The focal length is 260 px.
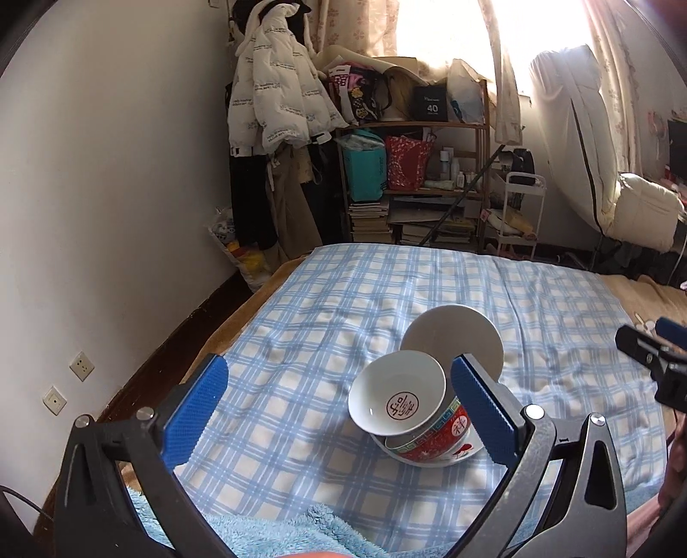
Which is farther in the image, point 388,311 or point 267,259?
point 267,259

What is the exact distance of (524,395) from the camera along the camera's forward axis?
0.295 metres

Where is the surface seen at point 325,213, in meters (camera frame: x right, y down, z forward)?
(-0.074, -0.344, 1.348)

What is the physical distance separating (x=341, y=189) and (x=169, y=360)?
1.152 m

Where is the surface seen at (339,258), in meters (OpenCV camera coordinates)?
(-0.002, -0.056, 0.699)

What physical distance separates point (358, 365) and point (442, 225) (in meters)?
1.012

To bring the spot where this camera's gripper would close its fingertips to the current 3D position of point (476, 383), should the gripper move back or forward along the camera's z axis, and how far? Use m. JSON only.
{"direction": "back", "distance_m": 0.048}

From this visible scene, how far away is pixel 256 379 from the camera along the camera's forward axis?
15.74 inches

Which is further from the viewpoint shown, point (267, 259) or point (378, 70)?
point (267, 259)

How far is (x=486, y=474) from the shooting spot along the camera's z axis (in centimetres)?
21.7

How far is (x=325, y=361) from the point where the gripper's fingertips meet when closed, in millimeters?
290

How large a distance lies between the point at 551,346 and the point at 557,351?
0.017 metres

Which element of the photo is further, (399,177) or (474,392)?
(399,177)

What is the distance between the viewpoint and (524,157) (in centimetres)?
76.3

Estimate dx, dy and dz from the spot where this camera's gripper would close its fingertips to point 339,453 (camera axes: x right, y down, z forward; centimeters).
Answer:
(0.0, 17.9, 14.7)

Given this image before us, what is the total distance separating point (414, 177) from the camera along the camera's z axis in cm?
110.4

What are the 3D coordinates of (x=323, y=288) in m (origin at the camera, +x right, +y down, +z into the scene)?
(-0.036, 0.020, 0.587)

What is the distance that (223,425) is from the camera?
0.319m

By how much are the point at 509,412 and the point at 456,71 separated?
4.173 ft

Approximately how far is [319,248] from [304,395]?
507mm

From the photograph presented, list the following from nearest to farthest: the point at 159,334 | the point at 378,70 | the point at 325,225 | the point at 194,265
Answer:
the point at 378,70
the point at 159,334
the point at 194,265
the point at 325,225

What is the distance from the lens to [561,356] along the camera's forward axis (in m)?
0.324

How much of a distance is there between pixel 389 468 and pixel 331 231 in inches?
47.53

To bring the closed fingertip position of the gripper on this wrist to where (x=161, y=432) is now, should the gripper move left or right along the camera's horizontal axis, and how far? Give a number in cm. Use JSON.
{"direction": "left", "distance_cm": 5.2}

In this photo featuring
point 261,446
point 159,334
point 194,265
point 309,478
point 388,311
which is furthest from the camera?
point 194,265

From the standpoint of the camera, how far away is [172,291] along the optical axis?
1.030 meters

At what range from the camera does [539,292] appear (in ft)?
1.506
